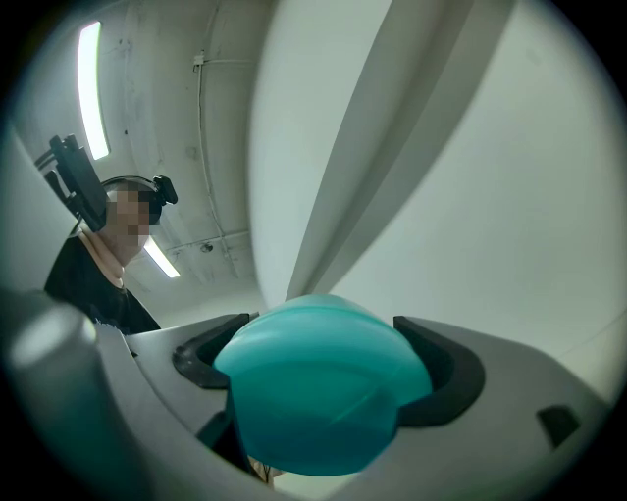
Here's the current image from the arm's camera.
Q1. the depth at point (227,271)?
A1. Estimated at 336 centimetres.

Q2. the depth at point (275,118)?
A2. Estimated at 57 centimetres.

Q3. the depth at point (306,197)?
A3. Estimated at 47 centimetres.

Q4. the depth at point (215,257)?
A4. Estimated at 285 centimetres.

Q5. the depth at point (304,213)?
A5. Estimated at 50 centimetres.

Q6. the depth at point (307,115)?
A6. Estimated at 36 centimetres.

